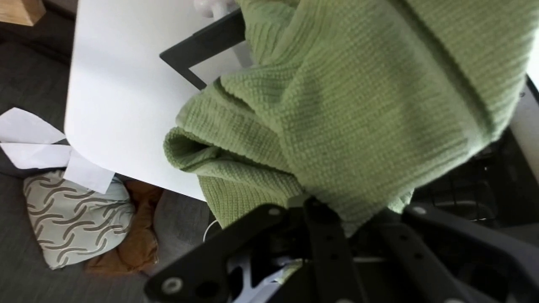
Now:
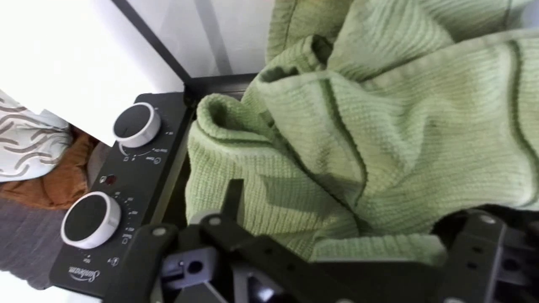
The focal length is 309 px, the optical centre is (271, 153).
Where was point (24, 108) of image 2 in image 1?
[93, 191]
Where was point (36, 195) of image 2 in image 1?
[115, 264]
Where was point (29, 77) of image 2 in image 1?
[128, 160]
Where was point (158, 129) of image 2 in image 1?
hidden
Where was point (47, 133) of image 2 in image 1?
[114, 207]
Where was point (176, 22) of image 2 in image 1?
hidden
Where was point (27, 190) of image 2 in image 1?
[107, 261]
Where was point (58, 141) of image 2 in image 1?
[125, 211]
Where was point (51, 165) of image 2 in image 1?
[123, 233]
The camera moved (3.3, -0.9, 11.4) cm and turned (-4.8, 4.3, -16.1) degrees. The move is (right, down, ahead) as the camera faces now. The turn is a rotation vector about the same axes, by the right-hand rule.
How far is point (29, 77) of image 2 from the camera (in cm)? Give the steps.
Match in image 1: (128, 160)
Lens distortion: small
With the camera's turn undone = (128, 160) rotated by (4.8, -4.3, 16.1) degrees = (105, 89)
Parallax in x = 105 - 29 = 76 px
Pixels from centre = 105 - 271 = -166 px
Depth = (focal length × move right - pixels from centre × move ahead) / parallax = (309 × 3.3 - (-166) × 11.4) / 76 = (1019.7 - (-1892.4)) / 76 = 2912.1 / 76 = 38.3 cm
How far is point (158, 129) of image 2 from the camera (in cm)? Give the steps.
Match in image 1: hidden, so can't triangulate
Depth by eye ≈ 28.0 cm
